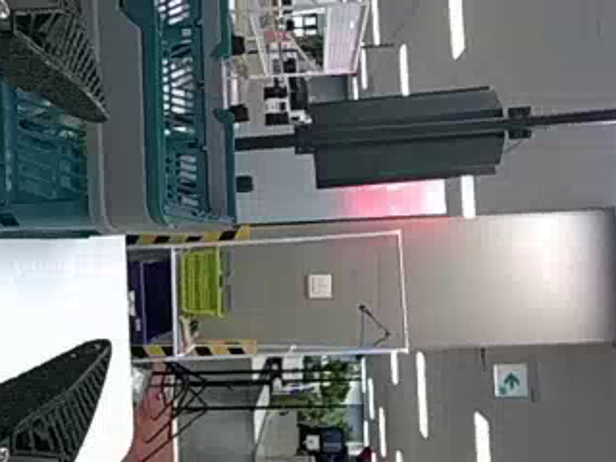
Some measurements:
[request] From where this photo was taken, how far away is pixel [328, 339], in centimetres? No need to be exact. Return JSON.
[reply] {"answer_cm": 227}
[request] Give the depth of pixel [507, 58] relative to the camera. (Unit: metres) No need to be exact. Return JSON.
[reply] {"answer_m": 3.37}
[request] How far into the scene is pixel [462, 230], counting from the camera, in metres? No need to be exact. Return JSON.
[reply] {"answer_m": 2.28}
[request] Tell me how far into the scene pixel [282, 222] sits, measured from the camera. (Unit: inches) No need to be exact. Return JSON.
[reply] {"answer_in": 92}
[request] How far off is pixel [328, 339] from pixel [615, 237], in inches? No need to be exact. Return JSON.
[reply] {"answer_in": 62}
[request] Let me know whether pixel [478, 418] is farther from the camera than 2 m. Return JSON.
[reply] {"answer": true}
